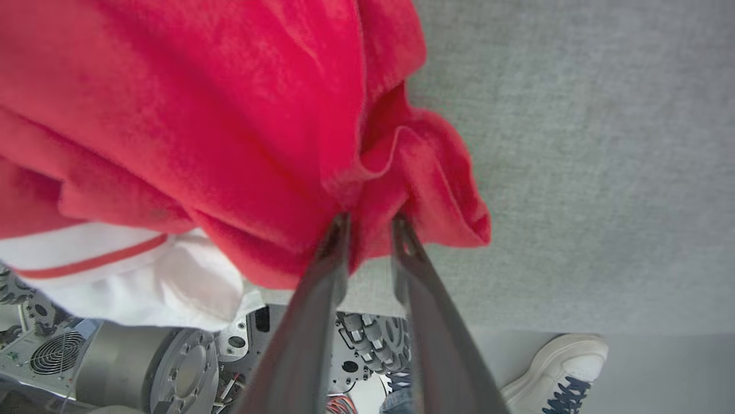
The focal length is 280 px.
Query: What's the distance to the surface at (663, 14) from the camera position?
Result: 7.7cm.
